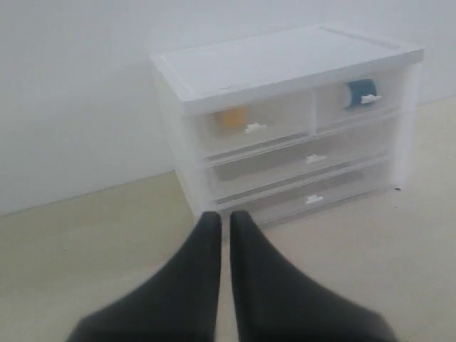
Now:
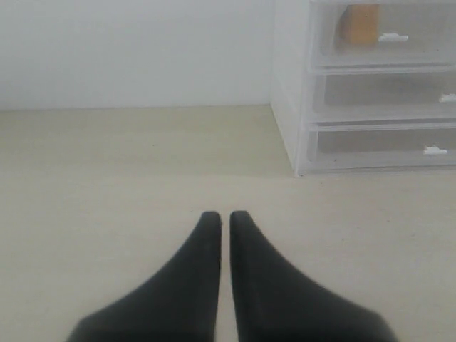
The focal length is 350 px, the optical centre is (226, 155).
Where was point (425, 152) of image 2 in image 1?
[307, 202]
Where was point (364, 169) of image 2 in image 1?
[264, 227]
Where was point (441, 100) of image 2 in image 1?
[307, 162]
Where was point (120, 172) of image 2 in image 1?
[34, 294]
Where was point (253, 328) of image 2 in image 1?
on the gripper
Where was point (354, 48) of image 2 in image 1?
[228, 139]
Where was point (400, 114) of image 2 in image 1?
[280, 179]
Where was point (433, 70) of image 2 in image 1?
[295, 141]
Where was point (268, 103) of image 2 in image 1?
[173, 170]
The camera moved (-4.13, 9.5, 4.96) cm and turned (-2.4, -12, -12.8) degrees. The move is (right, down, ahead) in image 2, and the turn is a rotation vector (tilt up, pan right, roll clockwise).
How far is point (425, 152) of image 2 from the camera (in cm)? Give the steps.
In image 1: (307, 202)
Lens distortion: small
Corrected for the turn = (307, 202) rotated by (2.4, 12, 12.8) degrees = (376, 216)
Disparity in y = 216 - 152 = 64 px
Pixels from centre = 216 - 155 = 61 px
Depth = (focal length * move down - pixels from centre * move ahead) / disparity = (350 * 9.5 - 61 * 4.96) / 64 = (3325 - 302.56) / 64 = 3022.44 / 64 = 47.2 cm
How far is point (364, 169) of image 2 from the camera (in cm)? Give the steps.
In image 1: (264, 227)
Lens distortion: small
Corrected for the turn = (264, 227) rotated by (2.4, 12, 12.8) degrees = (324, 230)
Disparity in y = 230 - 169 = 61 px
Pixels from centre = 230 - 155 = 75 px
Depth = (focal length * move down - pixels from centre * move ahead) / disparity = (350 * 9.5 - 75 * 4.96) / 61 = (3325 - 372) / 61 = 2953 / 61 = 48.4 cm
